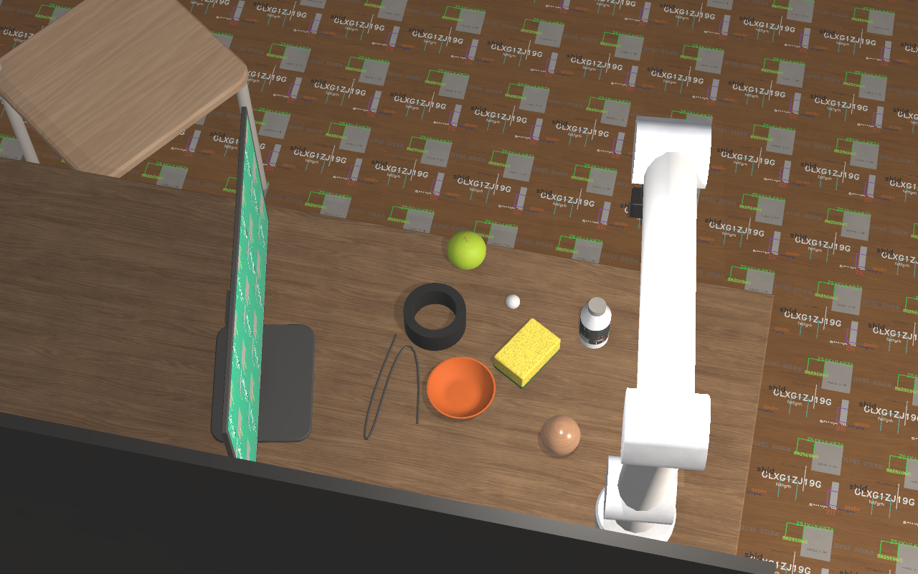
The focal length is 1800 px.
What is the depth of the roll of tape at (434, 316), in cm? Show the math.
Physical size ≈ 11.8 cm
Opposite edges: (434, 283), (434, 350)
Size in the image = 350 - 283 = 67 px
Distance from the camera = focal length * physical size / size in the image = 1800 * 11.8 / 67 = 317.0 cm
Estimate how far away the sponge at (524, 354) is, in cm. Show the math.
Physical size ≈ 10.9 cm
Opposite edges: (505, 375), (548, 330)
Size in the image = sqrt((548 - 505)^2 + (375 - 330)^2) = 62 px
Distance from the camera = focal length * physical size / size in the image = 1800 * 10.9 / 62 = 316.5 cm
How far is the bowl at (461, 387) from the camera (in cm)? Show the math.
Physical size ≈ 11.5 cm
Opposite edges: (427, 387), (495, 387)
Size in the image = 495 - 427 = 68 px
Distance from the camera = focal length * physical size / size in the image = 1800 * 11.5 / 68 = 304.4 cm
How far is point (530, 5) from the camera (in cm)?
459.3
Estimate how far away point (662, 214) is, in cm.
252.6
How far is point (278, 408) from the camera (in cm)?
303.3
